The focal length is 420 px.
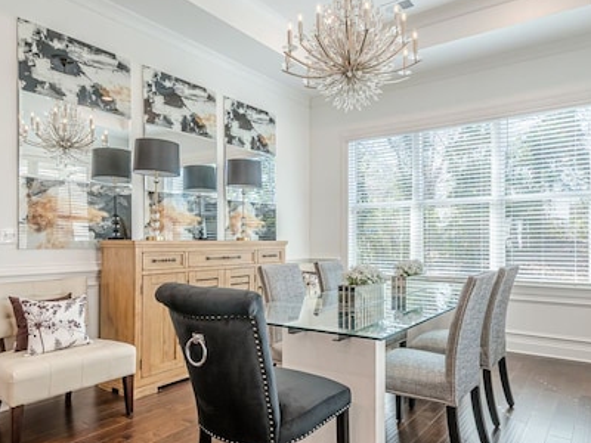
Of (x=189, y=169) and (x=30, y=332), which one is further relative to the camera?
(x=189, y=169)

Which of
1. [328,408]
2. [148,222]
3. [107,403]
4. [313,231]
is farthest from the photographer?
[313,231]

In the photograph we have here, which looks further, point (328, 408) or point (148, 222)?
point (148, 222)

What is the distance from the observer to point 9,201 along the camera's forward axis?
3239mm

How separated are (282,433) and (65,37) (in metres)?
3.37

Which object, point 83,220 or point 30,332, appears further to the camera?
point 83,220

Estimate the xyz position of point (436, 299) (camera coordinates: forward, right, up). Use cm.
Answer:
(285, 99, -55)

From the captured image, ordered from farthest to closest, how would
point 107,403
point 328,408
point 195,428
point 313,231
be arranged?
1. point 313,231
2. point 107,403
3. point 195,428
4. point 328,408

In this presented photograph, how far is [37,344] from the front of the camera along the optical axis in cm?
279

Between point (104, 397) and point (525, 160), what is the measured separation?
4346mm

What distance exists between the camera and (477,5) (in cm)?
394

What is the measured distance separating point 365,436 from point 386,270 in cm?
324

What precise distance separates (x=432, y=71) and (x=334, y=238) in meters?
2.34

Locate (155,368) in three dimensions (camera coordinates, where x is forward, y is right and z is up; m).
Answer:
(3.41, -1.07, -1.15)

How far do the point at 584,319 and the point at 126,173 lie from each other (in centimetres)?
432

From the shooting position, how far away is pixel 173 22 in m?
4.02

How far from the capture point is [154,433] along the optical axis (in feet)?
8.70

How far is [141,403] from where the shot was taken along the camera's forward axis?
3174 millimetres

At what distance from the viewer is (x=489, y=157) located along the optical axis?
14.4ft

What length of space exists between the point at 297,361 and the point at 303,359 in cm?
5

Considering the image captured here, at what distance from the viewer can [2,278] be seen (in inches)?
124

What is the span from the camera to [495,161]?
4342mm

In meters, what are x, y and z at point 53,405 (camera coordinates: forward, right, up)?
(3.22, -1.71, -1.33)
